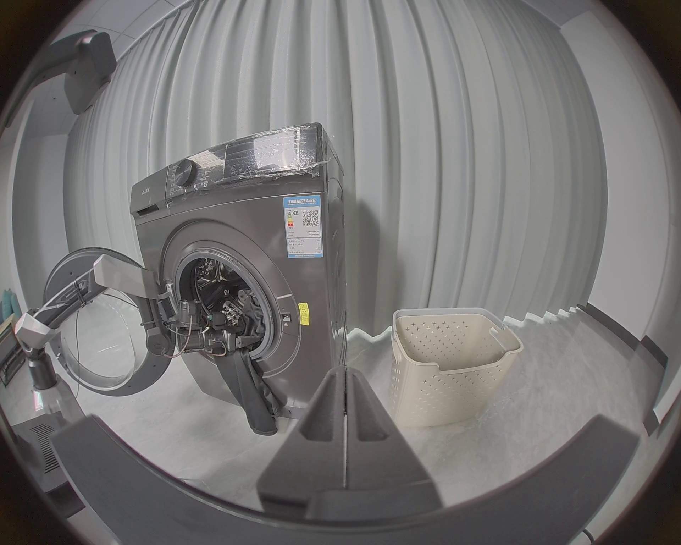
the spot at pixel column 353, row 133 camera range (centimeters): 72.9
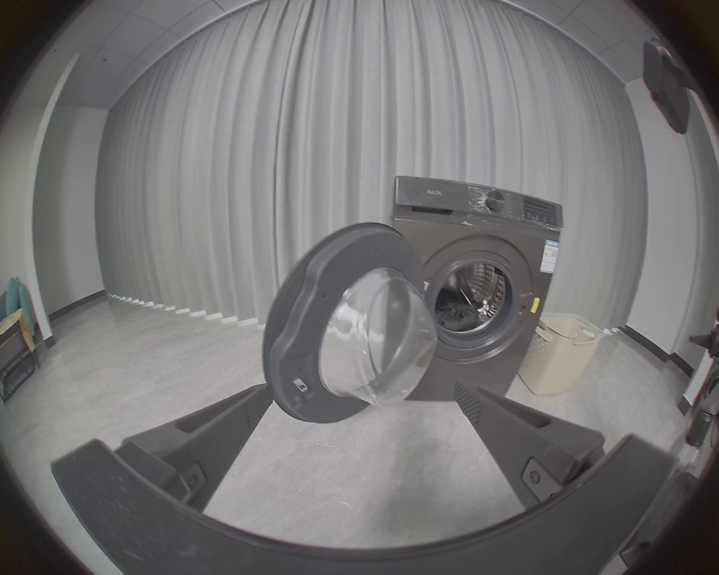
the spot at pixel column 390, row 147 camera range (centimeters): 90.8
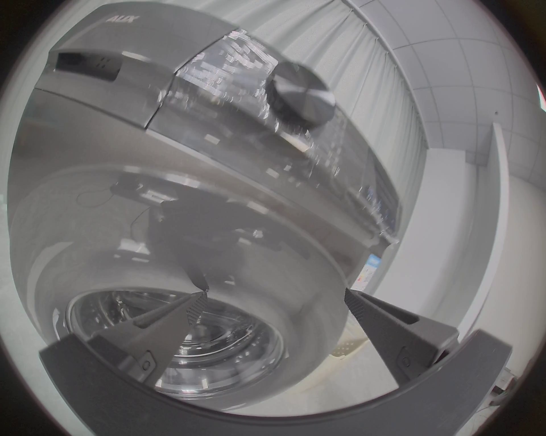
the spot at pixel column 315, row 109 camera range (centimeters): 9.8
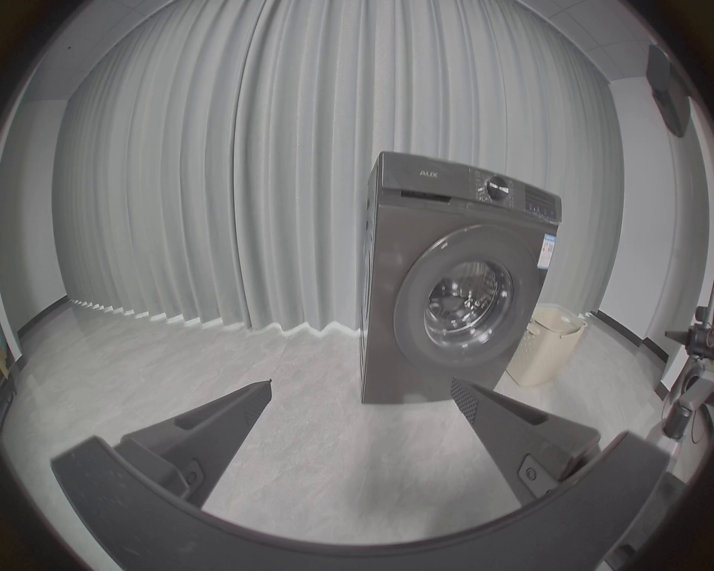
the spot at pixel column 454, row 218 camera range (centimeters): 42.1
